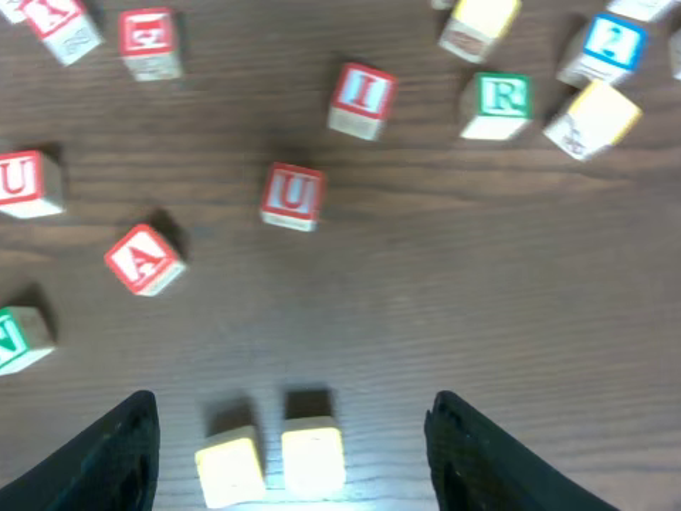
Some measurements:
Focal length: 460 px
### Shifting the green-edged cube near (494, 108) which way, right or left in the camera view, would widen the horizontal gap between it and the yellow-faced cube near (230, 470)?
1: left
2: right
2

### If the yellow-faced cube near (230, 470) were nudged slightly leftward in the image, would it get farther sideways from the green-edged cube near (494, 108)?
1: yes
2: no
1

